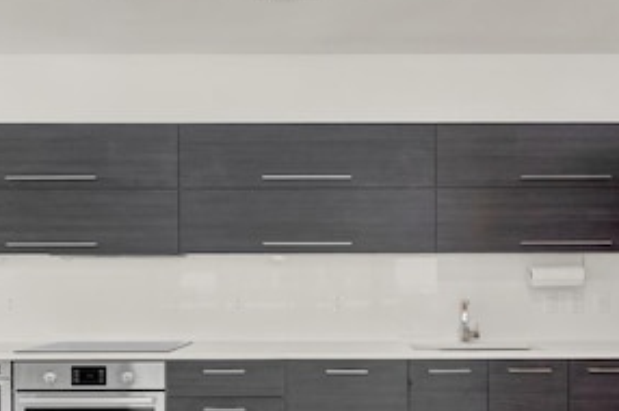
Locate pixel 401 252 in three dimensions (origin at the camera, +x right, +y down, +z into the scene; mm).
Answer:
(509, 261, 4402)

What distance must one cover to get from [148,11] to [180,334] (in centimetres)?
185

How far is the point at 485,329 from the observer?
4.68 m

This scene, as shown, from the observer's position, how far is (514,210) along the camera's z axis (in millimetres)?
4411

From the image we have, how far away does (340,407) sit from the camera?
4.04 m

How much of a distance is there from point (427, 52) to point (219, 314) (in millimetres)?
1977

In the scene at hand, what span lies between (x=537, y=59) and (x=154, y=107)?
2.29 meters

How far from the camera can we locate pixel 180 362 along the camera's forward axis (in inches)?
161

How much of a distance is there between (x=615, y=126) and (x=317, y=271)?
6.11ft

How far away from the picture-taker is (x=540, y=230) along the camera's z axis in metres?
4.40

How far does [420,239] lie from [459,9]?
1205mm

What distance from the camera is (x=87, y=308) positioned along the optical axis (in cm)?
481

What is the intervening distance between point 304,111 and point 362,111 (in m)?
0.35

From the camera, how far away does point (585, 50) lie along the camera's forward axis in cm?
476

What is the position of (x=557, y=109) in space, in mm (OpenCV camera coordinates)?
(1473, -563, 4803)

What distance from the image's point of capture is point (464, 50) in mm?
4772

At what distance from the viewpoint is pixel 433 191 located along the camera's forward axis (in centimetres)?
442

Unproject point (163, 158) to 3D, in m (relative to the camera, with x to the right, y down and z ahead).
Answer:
(-0.80, -0.25, 4.48)
